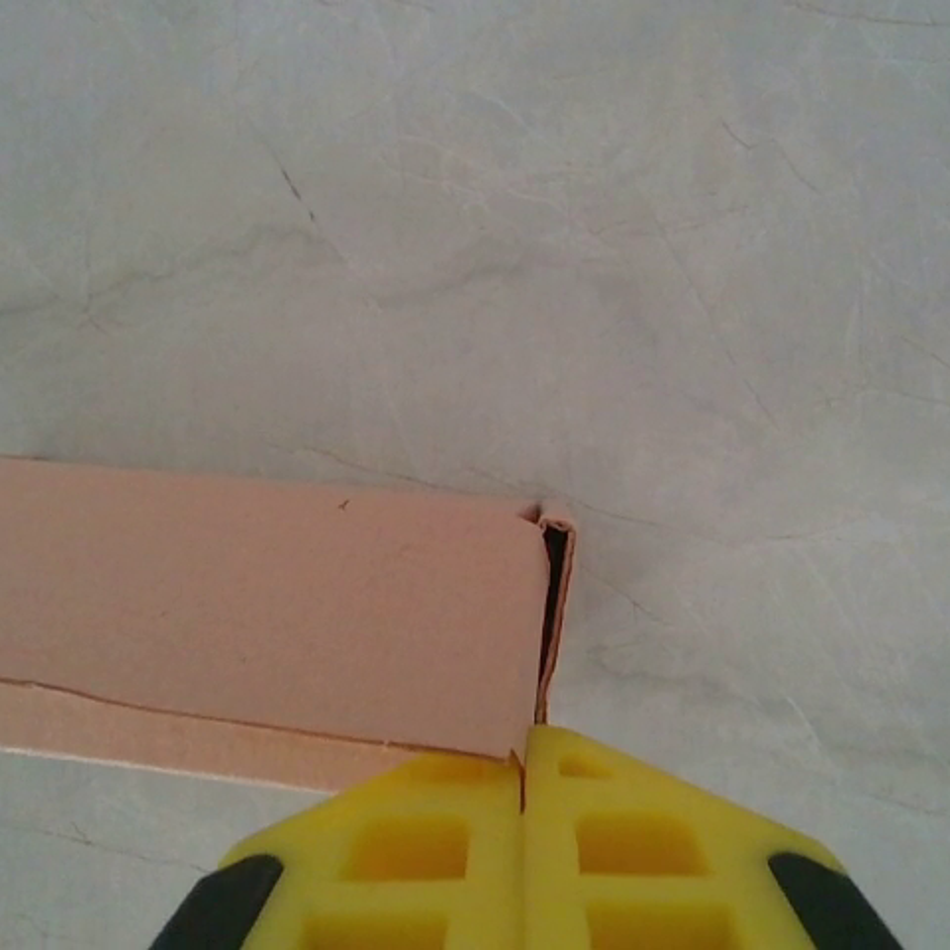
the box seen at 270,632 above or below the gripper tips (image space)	above
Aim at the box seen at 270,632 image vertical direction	up
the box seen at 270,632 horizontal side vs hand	left
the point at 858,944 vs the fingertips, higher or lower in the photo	lower
